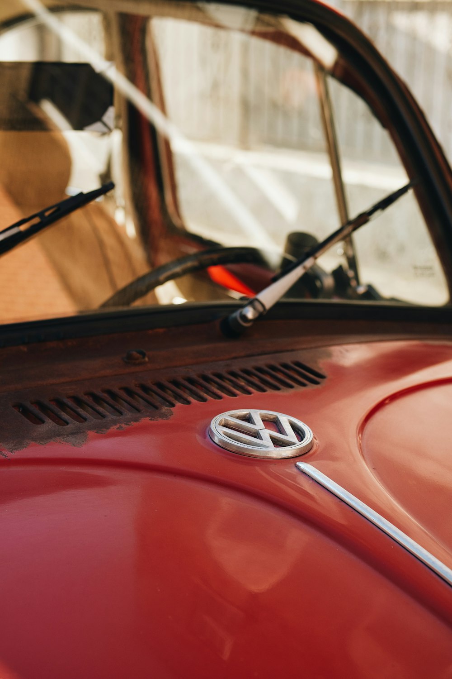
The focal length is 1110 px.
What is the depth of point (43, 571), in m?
0.859
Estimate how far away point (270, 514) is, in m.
0.921
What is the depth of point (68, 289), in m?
1.199
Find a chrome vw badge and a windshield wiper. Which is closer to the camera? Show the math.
Chrome vw badge: at (261, 433), depth: about 101.5 cm
Windshield wiper: at (300, 268), depth: about 123.7 cm
Compare the depths: 101.5 < 123.7
Closer: chrome vw badge
